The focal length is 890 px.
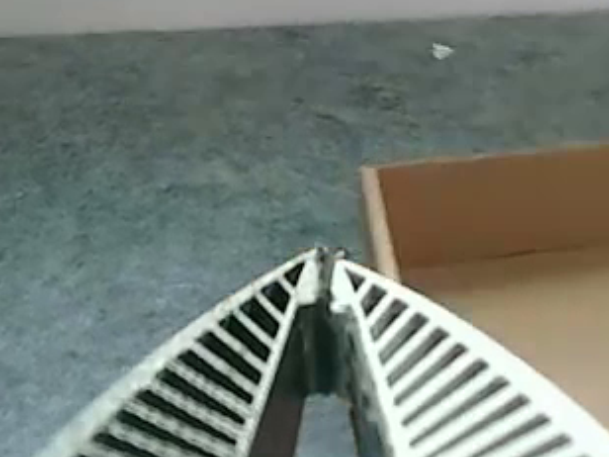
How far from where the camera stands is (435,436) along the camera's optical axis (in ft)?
0.310

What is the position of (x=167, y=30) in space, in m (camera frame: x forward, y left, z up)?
(0.467, 0.072, 0.104)

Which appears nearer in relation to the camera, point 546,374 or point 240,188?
point 546,374

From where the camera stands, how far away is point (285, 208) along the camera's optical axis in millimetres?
367

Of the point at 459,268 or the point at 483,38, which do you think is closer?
the point at 459,268

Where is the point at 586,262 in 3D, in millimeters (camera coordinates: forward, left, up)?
(329, -105, -13)

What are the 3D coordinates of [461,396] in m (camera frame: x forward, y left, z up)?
(0.099, -0.017, -0.018)

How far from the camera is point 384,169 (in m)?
0.302

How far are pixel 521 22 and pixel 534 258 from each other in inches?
6.51

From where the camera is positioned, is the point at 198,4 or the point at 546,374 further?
the point at 198,4

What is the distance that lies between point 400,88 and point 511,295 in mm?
135

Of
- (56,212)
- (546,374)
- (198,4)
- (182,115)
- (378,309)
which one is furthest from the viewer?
(198,4)

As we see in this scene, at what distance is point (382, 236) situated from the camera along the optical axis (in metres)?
0.275

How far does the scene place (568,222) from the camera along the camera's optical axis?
0.325 m

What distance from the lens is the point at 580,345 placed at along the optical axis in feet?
0.997

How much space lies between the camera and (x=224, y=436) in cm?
9.8

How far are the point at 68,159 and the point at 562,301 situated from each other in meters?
0.220

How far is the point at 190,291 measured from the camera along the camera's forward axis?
0.339 metres

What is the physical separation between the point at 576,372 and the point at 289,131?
0.169 m

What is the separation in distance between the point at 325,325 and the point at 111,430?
35mm

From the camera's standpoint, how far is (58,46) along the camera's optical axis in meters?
0.465

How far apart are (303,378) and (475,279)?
215 mm

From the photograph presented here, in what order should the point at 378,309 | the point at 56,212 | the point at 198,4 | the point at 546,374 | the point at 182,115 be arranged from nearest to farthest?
the point at 378,309, the point at 546,374, the point at 56,212, the point at 182,115, the point at 198,4
